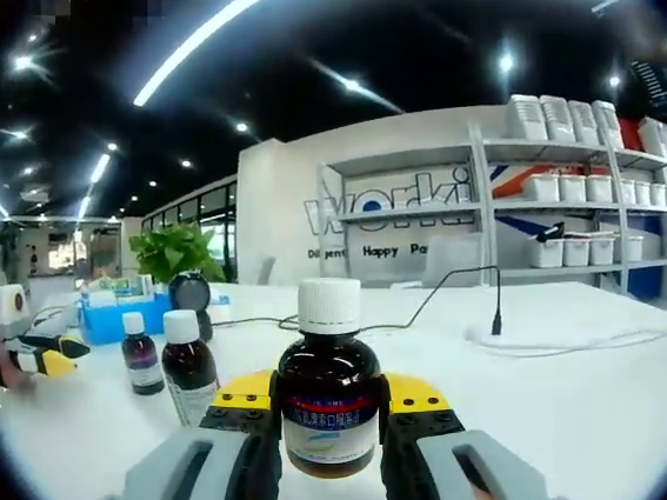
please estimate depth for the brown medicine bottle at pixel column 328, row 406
81 millimetres

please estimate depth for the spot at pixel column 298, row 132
3291 millimetres

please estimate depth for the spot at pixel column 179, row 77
1782 millimetres

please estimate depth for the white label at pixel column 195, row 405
148 millimetres

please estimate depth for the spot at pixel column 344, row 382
83 millimetres

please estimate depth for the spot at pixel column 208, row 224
4670 millimetres

